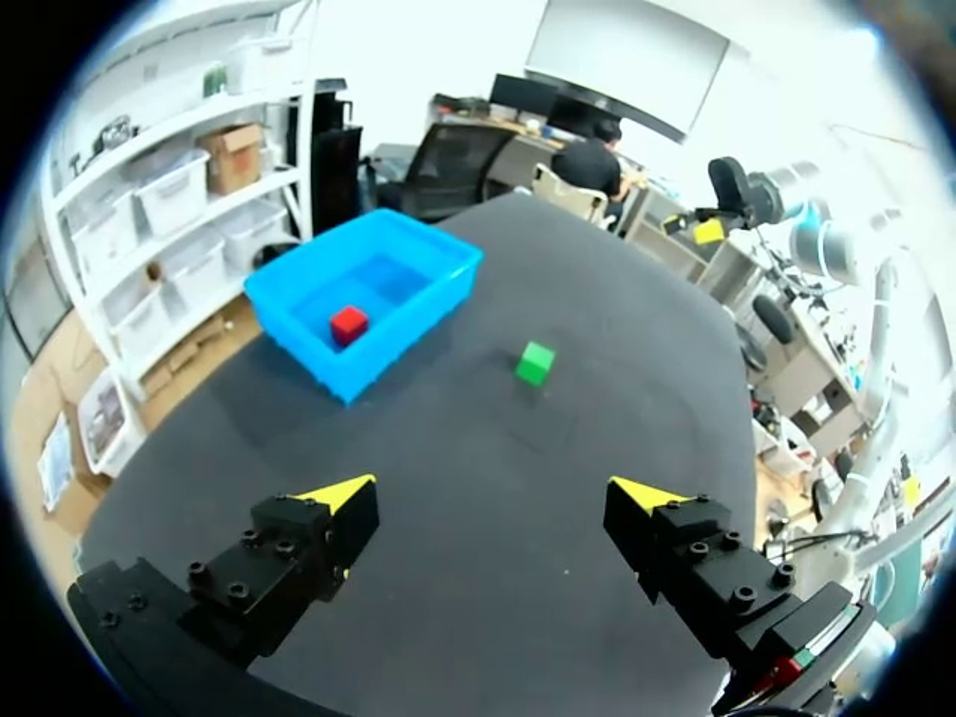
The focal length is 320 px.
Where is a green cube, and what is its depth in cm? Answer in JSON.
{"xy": [535, 360], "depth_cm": 32.9}
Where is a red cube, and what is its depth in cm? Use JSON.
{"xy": [348, 321], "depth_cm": 29.4}
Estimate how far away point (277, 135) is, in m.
1.00
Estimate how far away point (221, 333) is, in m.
1.03
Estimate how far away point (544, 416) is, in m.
0.32
